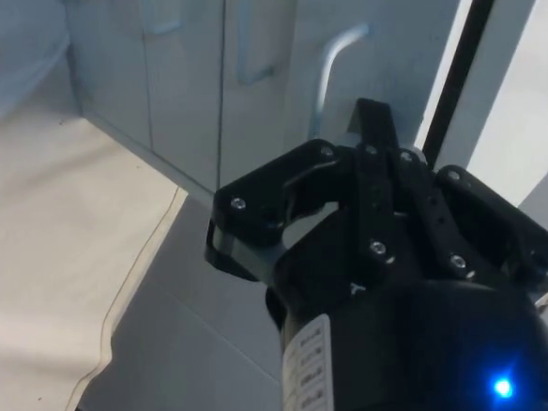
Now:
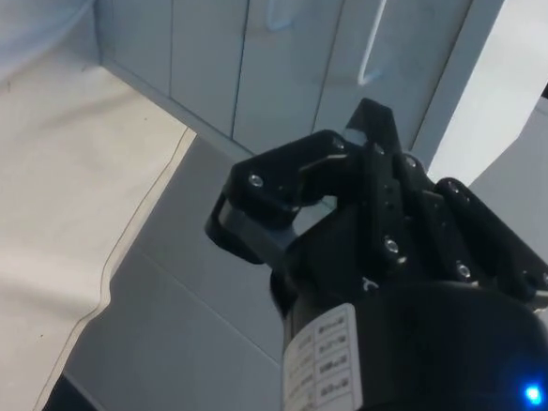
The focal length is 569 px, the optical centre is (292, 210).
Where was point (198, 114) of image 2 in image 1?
[182, 169]
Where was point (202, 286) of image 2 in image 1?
[222, 321]
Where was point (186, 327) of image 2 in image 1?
[207, 364]
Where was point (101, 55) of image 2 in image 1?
[81, 106]
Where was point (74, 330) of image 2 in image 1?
[76, 390]
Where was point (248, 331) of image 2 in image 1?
[270, 368]
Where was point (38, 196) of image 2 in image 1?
[22, 258]
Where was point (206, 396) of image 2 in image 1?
out of view
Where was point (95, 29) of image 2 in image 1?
[71, 79]
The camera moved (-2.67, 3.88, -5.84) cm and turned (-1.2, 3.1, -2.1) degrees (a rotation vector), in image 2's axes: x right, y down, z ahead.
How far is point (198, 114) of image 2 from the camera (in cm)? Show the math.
Match in image 1: (182, 169)
Lens distortion: small
With the camera's turn undone = (182, 169) rotated by (1.2, -3.1, 2.1) degrees = (151, 152)
Parallax in x = 151 − 198 = -47 px
Pixels from centre = 151 − 292 = -141 px
Depth = (focal length × move right − pixels from centre × move ahead) / parallax = (569 × (-2.67) − (-141) × (-5.84)) / (-47) = (-1519.23 − 823.44) / (-47) = -2342.67 / (-47) = 49.8 cm
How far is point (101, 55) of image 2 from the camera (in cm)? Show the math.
Match in image 1: (81, 106)
Lens distortion: small
With the camera's turn undone = (81, 106) rotated by (1.2, -3.1, 2.1) degrees = (49, 83)
Parallax in x = 49 − 101 = -52 px
Pixels from centre = 49 − 292 = -243 px
Depth = (focal length × move right − pixels from centre × move ahead) / parallax = (569 × (-2.67) − (-243) × (-5.84)) / (-52) = (-1519.23 − 1419.12) / (-52) = -2938.35 / (-52) = 56.5 cm
